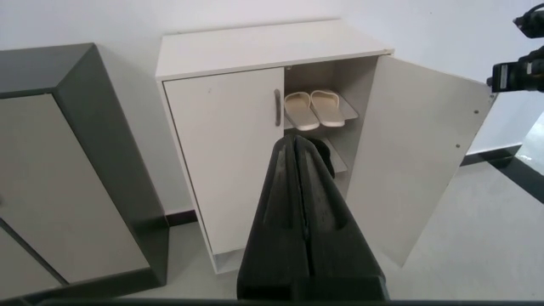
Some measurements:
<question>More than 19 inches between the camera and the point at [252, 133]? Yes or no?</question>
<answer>yes</answer>
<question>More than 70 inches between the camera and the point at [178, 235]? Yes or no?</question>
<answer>no</answer>
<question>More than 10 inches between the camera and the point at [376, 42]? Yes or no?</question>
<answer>yes</answer>
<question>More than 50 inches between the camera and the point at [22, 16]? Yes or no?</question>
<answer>no</answer>
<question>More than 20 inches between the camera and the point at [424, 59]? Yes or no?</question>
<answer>yes</answer>
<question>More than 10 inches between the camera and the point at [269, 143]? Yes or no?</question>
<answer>yes</answer>
